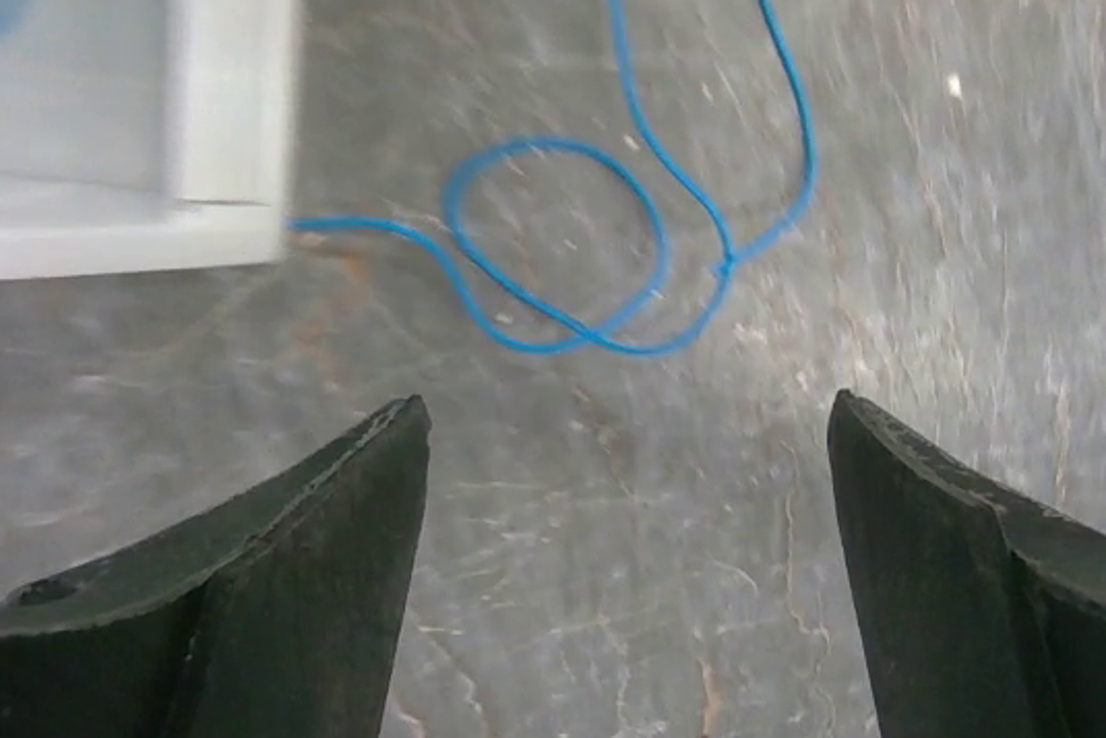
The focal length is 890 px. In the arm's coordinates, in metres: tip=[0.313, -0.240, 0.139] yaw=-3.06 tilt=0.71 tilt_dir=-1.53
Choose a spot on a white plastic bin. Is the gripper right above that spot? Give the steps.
White plastic bin: pixel (87, 158)
Going straight down, the gripper lands at: (619, 303)
Offset right in the picture ~ -0.144 m
Offset up in the picture ~ 0.045 m
Picture right, in the arm's axes = (cos(yaw), sin(yaw)) = (cos(-3.06), sin(-3.06)) = (-0.997, -0.082)
Picture up, in the arm's axes = (-sin(yaw), cos(yaw)) = (0.082, -0.997)
Move = offset right * picture right + offset up * picture up = -0.144 * (-0.997, -0.082) + 0.045 * (0.082, -0.997) = (0.147, -0.033) m
New position = tip + move = (0.313, -0.240) + (0.147, -0.033) = (0.460, -0.273) m
Length of the move = sqrt(0.147**2 + (-0.033)**2) = 0.151 m
Lined up (within 0.02 m)? 0.151 >= 0.02, so no
